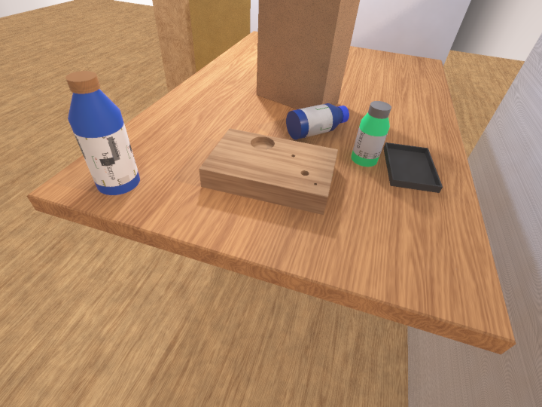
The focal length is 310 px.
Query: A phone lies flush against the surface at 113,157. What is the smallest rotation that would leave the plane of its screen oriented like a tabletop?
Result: 90 deg
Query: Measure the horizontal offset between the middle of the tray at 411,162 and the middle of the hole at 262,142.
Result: 23.6 cm
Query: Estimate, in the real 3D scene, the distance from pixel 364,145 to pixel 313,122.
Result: 9.7 cm
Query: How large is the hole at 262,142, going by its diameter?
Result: 3.6 cm
